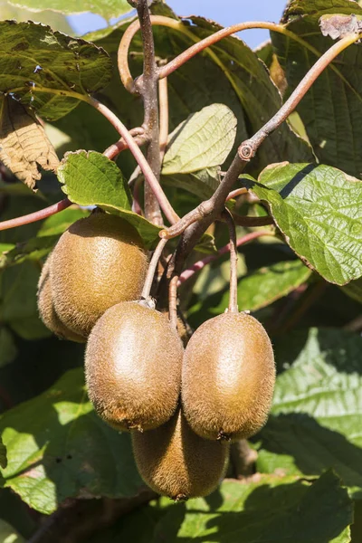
[request] Depth of the fuzzy brown kiwi at (228, 377) from the viewer in millimetres? Answer in JSON.
[reply] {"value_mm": 594}
[request] Between the fuzzy brown kiwi at (228, 377) and the fruit stalk at (232, 261), how far is it in millimetres? Answer in JSON.
[reply] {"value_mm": 76}
[request] distance from camera to the fruit stalk at (232, 261) in millimetres? Answer in JSON.
[reply] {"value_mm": 640}
[request] Find the depth of point (286, 274). In millimetres, please. Answer in JSON.
[reply] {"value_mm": 939}
[request] hey which is further back, point (149, 373) or point (349, 8)
Answer in JSON.
[reply] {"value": "point (349, 8)"}
[request] What's the 3D distance point (286, 274) to point (149, 373) in millimetres? Answer in JSON.
[reply] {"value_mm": 365}
[request] What's the camera's distance to point (191, 436) in millimetres? Answer in JSON.
[reply] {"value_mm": 628}
[request] Taking depth into account, what's the distance between point (191, 436) and point (349, 8) in millimetres? Answer in JSON.
[reply] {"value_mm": 283}
